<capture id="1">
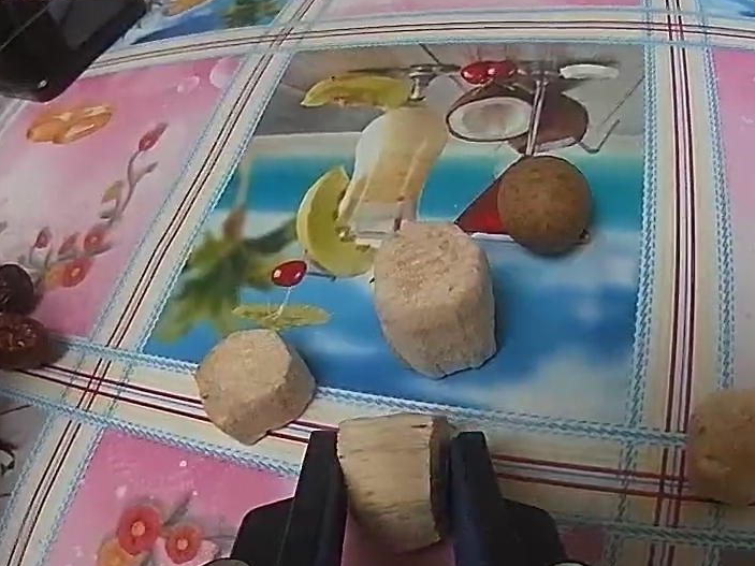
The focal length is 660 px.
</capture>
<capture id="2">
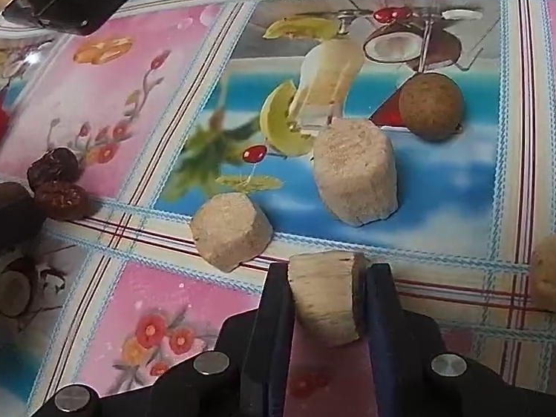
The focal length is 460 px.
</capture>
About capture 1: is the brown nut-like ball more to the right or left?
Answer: right
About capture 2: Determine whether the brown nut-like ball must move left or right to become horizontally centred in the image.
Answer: left
